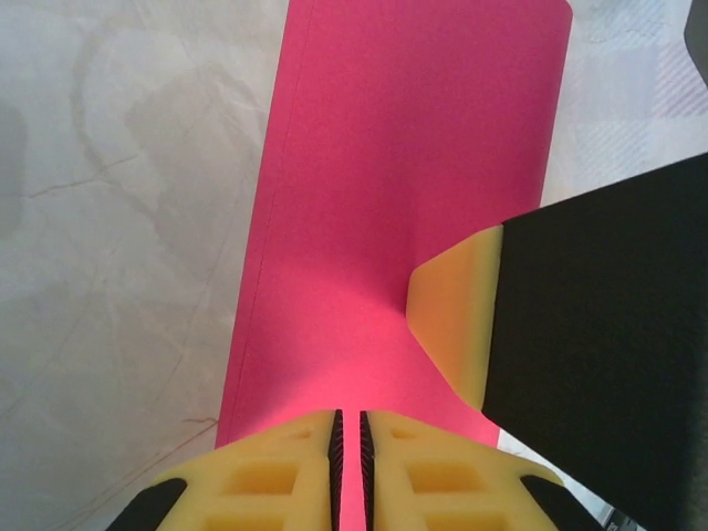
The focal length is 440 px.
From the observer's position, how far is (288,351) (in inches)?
3.99

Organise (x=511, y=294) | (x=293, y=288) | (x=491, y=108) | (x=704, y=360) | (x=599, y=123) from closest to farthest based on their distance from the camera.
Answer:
1. (x=704, y=360)
2. (x=511, y=294)
3. (x=293, y=288)
4. (x=491, y=108)
5. (x=599, y=123)

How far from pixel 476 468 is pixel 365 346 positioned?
0.177 ft

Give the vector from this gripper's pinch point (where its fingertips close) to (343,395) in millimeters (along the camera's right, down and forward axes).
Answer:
(-2, -1, 21)

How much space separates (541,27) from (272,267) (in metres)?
0.142

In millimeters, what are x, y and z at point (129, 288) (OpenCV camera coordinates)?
(-38, 4, 75)

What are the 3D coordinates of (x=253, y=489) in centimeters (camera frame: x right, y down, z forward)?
(-1.5, 3.6, 7.0)

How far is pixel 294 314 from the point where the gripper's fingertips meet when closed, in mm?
29

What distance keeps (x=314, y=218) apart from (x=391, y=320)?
39 millimetres

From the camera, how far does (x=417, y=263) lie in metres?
0.126

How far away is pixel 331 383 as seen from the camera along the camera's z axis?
111 mm

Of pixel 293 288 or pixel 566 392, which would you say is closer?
pixel 566 392

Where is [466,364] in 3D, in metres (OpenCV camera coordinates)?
(0.023, 0.019, 0.085)

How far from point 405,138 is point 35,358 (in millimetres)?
95

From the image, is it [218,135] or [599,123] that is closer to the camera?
[218,135]

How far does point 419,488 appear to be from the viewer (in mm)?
69

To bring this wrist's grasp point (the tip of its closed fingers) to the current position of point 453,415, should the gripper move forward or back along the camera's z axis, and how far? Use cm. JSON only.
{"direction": "forward", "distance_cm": 4.8}

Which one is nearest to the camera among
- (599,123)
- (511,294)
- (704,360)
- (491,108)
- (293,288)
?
(704,360)

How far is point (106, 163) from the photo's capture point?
0.070 m

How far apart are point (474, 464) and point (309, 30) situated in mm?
89

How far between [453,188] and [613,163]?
6.59 inches

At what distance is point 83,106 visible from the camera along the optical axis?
66 millimetres

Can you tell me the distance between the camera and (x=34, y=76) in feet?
0.201

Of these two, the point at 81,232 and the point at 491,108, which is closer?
the point at 81,232

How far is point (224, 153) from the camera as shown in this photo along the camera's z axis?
83 millimetres

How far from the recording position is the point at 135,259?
75mm

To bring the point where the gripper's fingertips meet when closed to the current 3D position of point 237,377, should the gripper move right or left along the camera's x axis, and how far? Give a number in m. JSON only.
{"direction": "left", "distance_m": 0.024}
